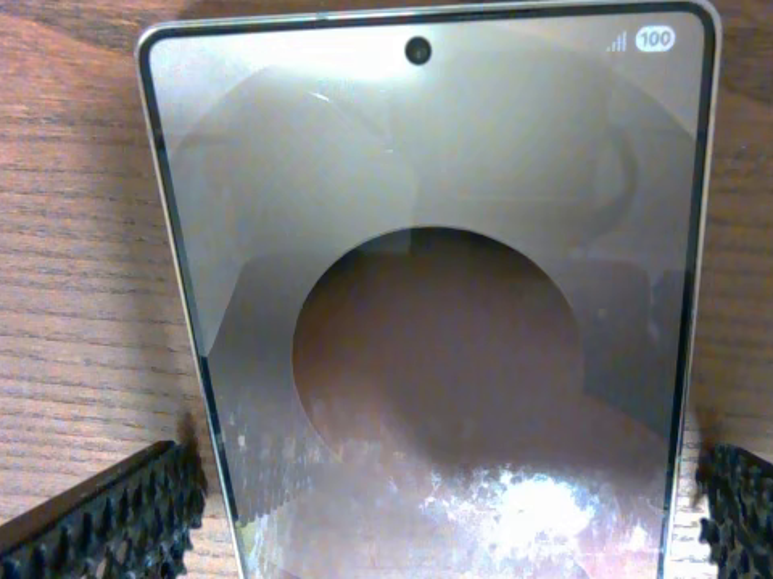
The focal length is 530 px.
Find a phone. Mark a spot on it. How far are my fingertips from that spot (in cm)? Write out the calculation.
Where the fingertips would meet: at (455, 475), depth ≈ 9.5 cm
Phone: at (430, 161), depth ≈ 8.0 cm
Ahead = object depth - fingertip depth = 8.0 - 9.5 = -1.5 cm
Right of the fingertips ≈ -0.4 cm
Down from the fingertips ≈ -5.3 cm
Distance = √(ahead² + right² + down²) = √((-1.5)² + (-0.4)² + (-5.3)²) = 5.5 cm
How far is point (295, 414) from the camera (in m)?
0.09
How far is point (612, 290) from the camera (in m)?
0.09
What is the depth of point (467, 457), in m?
0.10
